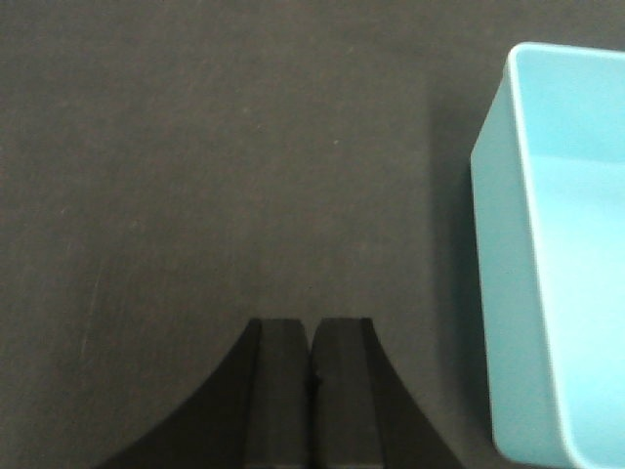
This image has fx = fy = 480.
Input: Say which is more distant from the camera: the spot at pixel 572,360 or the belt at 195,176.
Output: The belt at 195,176
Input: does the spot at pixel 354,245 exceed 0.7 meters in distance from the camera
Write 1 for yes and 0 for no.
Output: 0
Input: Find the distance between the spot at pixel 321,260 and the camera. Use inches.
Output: 13.8 inches
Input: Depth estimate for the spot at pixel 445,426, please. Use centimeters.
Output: 30.0 centimeters
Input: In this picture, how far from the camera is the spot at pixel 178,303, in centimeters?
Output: 32.7 centimeters
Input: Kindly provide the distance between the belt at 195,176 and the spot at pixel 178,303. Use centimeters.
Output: 10.1 centimeters
